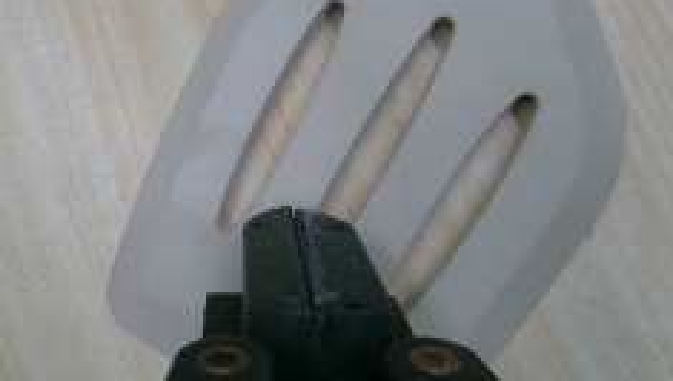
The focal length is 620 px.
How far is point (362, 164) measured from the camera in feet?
0.376

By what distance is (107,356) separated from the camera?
0.366 ft

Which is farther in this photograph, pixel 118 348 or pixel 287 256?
pixel 118 348

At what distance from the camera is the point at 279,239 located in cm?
9.1

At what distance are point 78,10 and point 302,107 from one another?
51 mm

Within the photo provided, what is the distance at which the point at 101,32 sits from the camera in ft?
0.400

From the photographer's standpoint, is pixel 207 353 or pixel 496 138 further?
pixel 496 138

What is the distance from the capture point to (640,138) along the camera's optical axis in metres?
0.119

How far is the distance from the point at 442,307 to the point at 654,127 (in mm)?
49

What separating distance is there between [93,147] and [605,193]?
0.311ft

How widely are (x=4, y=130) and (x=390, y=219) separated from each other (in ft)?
0.259

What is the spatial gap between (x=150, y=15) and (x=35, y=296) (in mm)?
60

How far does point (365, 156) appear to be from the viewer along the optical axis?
0.386 ft

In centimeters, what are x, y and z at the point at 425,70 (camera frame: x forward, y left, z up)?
(12.2, -1.6, 2.2)

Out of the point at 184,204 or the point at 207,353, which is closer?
the point at 207,353

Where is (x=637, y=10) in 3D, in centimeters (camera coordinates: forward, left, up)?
(12.4, -5.3, 3.2)

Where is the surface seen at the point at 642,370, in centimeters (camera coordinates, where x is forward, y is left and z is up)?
(11.2, -5.1, -3.1)

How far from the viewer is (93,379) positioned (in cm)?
11.1

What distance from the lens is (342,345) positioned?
77 mm

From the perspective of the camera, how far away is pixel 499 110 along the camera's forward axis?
4.71 inches
